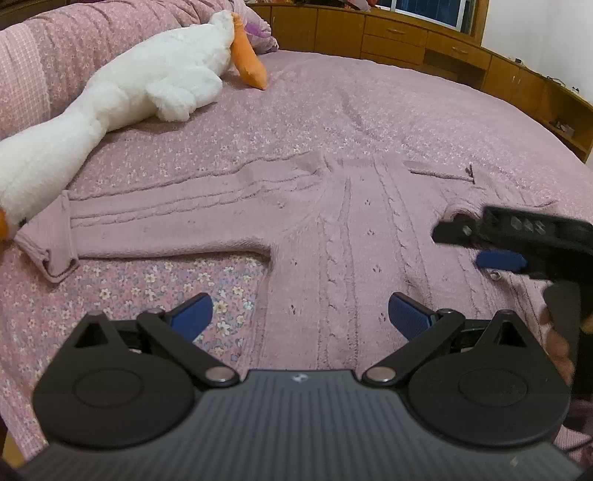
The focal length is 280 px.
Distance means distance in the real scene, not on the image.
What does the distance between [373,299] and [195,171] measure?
27.7 centimetres

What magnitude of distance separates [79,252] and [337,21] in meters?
2.375

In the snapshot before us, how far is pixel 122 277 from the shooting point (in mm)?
210

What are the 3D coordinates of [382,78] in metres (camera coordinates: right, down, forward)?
(0.313, -0.572, 0.906)

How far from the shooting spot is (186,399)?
0.155ft

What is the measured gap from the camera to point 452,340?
75 millimetres

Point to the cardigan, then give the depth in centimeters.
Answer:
(352,259), 24.5 centimeters

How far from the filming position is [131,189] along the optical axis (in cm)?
30.8

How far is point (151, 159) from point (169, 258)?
0.216 m

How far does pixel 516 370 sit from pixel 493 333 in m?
0.020

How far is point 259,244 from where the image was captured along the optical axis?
0.798ft

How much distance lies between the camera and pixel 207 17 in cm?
71.0

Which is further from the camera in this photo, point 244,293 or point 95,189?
point 95,189

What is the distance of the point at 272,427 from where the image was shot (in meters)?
0.043

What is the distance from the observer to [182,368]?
0.061 meters

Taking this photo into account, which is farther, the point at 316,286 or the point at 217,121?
the point at 217,121

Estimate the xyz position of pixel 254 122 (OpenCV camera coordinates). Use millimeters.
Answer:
(-87, -197, 481)

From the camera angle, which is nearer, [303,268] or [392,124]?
[303,268]
